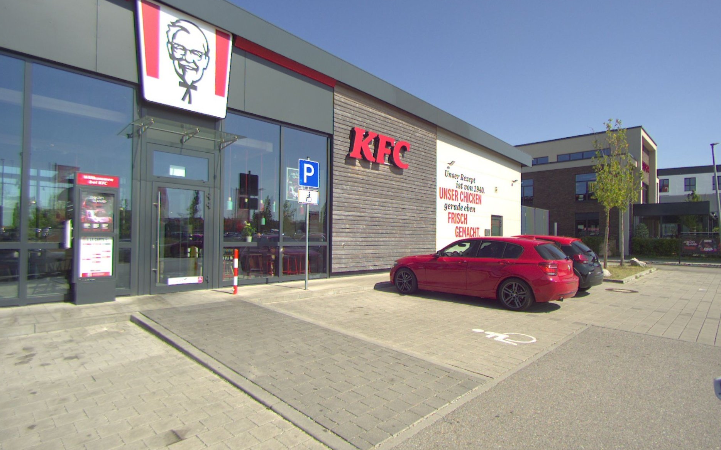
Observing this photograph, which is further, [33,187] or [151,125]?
[151,125]

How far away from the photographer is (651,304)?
26.6 feet

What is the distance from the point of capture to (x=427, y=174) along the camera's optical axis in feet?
48.7

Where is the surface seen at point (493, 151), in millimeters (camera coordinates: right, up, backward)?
(6637, 3533, -18999)

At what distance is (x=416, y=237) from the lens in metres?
14.3

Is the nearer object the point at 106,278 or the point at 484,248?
the point at 106,278

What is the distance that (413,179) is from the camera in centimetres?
1413

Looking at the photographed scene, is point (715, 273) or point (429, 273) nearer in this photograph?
point (429, 273)

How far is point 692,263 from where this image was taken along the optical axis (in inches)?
751

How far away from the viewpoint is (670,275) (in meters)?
13.5

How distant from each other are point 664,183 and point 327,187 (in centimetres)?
9079

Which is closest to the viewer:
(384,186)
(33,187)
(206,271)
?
(33,187)

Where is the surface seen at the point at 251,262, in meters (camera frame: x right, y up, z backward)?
(-4.20, -1.38, -14.61)

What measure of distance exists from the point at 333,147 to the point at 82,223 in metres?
6.48

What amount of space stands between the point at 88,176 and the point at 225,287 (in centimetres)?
329

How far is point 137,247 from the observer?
25.2 ft

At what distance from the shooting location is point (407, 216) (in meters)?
13.8

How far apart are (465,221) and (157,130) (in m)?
12.9

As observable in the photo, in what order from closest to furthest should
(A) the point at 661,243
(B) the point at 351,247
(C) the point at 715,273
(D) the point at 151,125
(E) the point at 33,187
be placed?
(E) the point at 33,187 < (D) the point at 151,125 < (B) the point at 351,247 < (C) the point at 715,273 < (A) the point at 661,243

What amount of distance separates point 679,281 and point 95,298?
1598 cm

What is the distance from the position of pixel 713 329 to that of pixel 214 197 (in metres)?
9.73

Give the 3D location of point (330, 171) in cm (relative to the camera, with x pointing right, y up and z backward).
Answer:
(-89, 151, -1126)

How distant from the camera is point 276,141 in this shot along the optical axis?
393 inches
